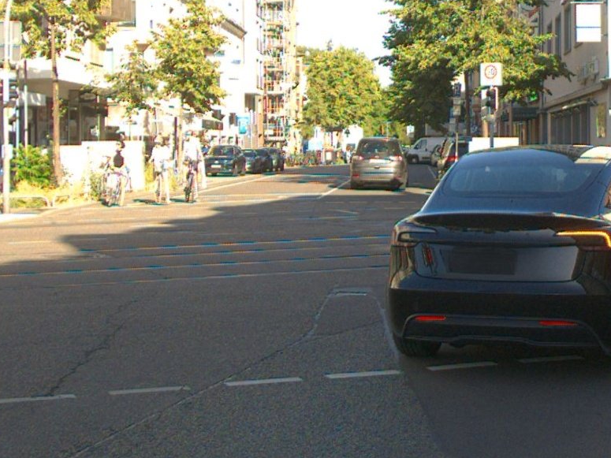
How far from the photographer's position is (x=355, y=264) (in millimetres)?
15172

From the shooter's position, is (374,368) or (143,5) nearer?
(374,368)

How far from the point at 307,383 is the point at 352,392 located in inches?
14.9

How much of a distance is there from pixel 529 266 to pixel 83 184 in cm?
3012

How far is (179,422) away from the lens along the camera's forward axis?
7.13 m

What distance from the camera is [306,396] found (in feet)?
25.1

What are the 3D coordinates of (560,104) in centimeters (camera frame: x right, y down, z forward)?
(1002, -463, 4926)

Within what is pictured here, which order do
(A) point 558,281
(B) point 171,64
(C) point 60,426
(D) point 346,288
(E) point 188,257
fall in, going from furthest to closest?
(B) point 171,64
(E) point 188,257
(D) point 346,288
(A) point 558,281
(C) point 60,426

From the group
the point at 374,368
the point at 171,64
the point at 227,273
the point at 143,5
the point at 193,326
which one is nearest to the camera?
the point at 374,368

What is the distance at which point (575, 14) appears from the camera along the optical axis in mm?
44145

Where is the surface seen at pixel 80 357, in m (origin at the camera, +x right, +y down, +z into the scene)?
(-1.51, 0.82, 8.97)

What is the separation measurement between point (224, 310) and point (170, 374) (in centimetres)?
273

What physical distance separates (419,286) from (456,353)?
1012mm

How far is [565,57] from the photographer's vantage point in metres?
47.0

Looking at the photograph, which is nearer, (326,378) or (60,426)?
(60,426)

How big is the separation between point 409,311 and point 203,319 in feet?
9.84

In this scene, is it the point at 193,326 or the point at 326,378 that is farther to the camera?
the point at 193,326

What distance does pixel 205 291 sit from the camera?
41.1ft

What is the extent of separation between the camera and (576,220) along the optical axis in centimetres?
772

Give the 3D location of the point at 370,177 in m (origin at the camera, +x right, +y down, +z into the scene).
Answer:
(2.15, -1.60, 41.84)

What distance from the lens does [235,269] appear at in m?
14.9

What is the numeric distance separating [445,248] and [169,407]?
1.94m

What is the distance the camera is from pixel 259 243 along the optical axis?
1860 centimetres
